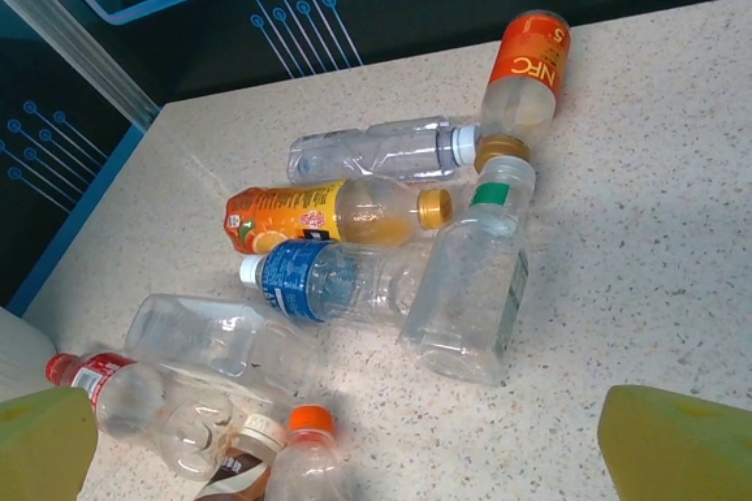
To set a block down between the orange NFC bottle at (527,72) and the blue-labelled bottle at (314,280) in the image, which side of the orange NFC bottle at (527,72) should it go on, right or left?
Answer:
left
With left and right reversed by mistake, which of the blue-labelled bottle at (314,280) or the orange NFC bottle at (527,72) would be picked as 'the one on the right'?
Answer:
the blue-labelled bottle
